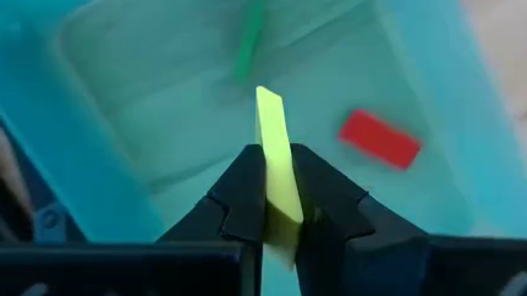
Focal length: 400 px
Moving the green eraser at pixel (246, 44) toward the yellow eraser at pixel (270, 136): up or down, as seen in the picture? down
Does the red eraser at pixel (382, 138) have a width below 0.01 metres? No.
Horizontal direction for moving the red eraser at pixel (382, 138) to the green eraser at pixel (246, 44)? (left/right) left
